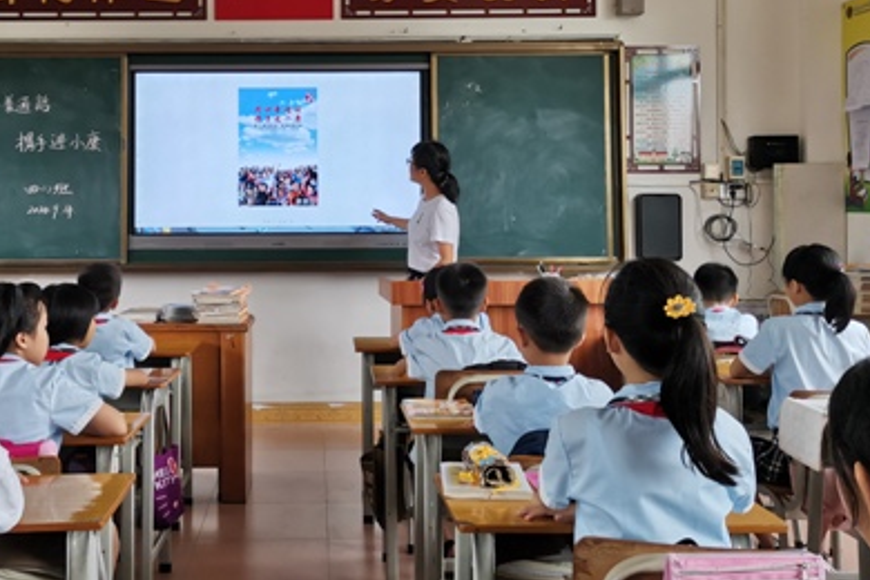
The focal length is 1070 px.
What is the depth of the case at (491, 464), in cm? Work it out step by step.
Opposite edges: (466, 445), (511, 484)
Physical size ≈ 11.6 cm
Size in the image = √((511 - 466)² + (484 - 445)²) = 60 px
Distance = focal length × physical size / size in the image = 1070 × 11.6 / 60 = 206.9 cm
